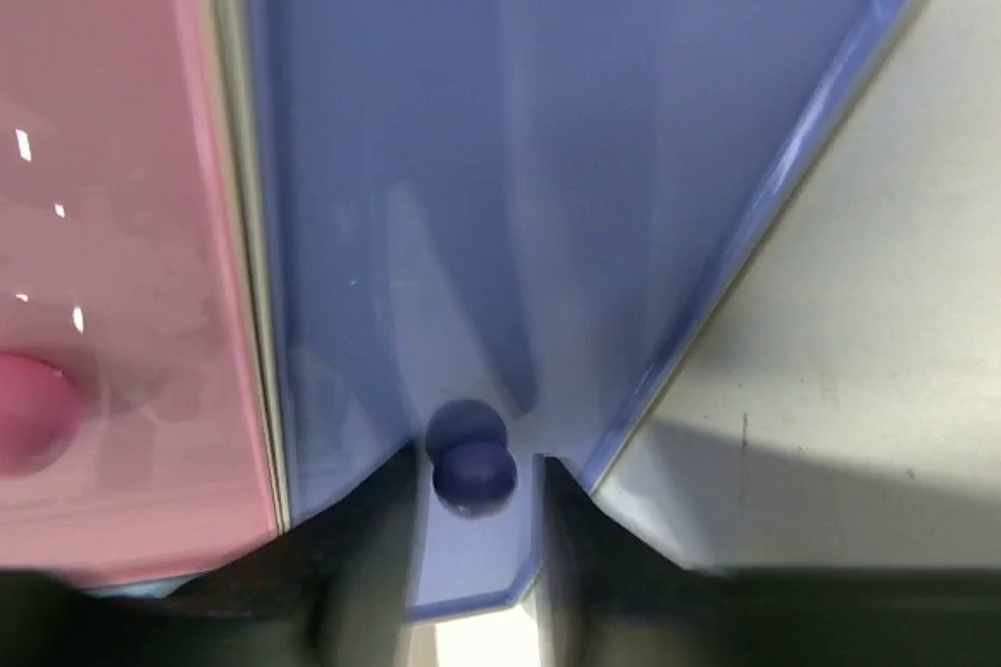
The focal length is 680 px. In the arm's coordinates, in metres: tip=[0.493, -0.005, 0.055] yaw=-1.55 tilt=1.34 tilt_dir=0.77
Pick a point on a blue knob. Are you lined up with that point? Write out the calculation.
Blue knob: at (469, 467)
Going straight down, the gripper lands at: (475, 466)
Offset right in the image ≈ 0.009 m
Offset up in the image ≈ 0.002 m
Image right, in the arm's axes = (cos(yaw), sin(yaw)) = (cos(-1.55), sin(-1.55)) = (0.021, -1.000)
Image up, in the arm's axes = (-sin(yaw), cos(yaw)) = (1.000, 0.021)
Move = offset right · image right + offset up · image up = 0.009 · (0.021, -1.000) + 0.002 · (1.000, 0.021) = (0.002, -0.009) m
New position = tip + move = (0.493, -0.005) + (0.002, -0.009) = (0.495, -0.014) m
Length of the move = √(0.002² + (-0.009)²) = 0.009 m
Lined up (within 0.02 m)? 0.009 < 0.02, so yes
